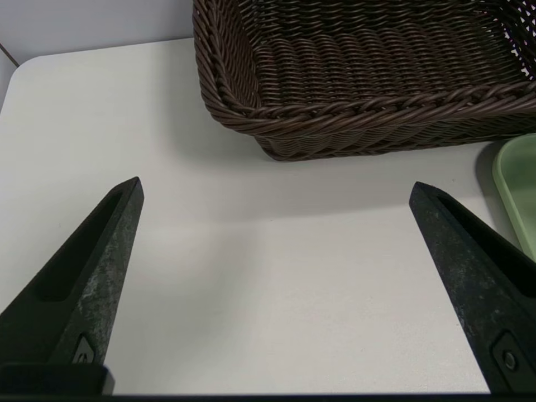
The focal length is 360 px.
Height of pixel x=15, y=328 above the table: 0.196 m
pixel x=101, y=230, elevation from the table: 0.178 m
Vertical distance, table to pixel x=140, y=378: 0.000 m
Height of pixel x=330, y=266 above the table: 0.000 m
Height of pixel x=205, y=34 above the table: 0.102 m
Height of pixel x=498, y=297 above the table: 0.178 m
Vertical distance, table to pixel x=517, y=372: 0.177 m
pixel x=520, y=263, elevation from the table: 0.177 m
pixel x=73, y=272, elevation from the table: 0.187 m
